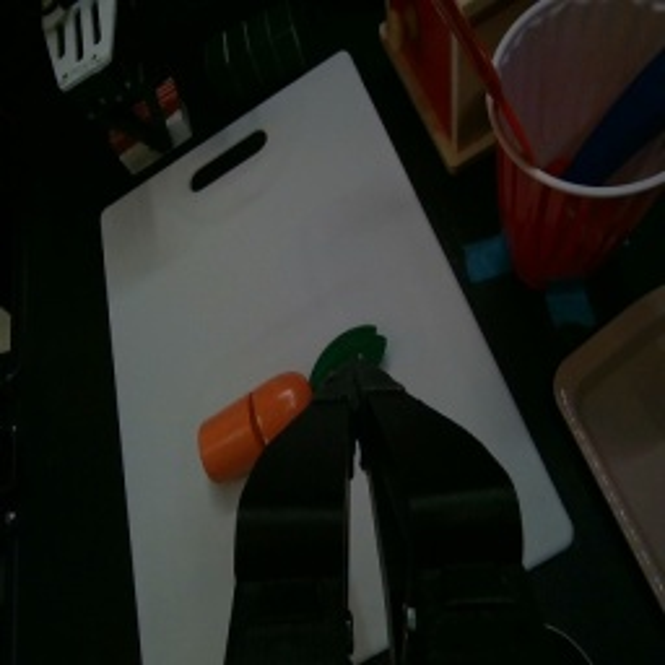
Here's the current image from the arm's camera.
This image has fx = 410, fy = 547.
<question>Can you tell me which is farther away, pixel (471, 377) or pixel (307, 92)?</question>
<answer>pixel (307, 92)</answer>
<question>Can you tell me which is farther away, pixel (523, 61) or pixel (287, 76)?</question>
<answer>pixel (287, 76)</answer>
<question>Can you tell me which is farther away, pixel (351, 411) or pixel (380, 240)?</question>
<answer>pixel (380, 240)</answer>
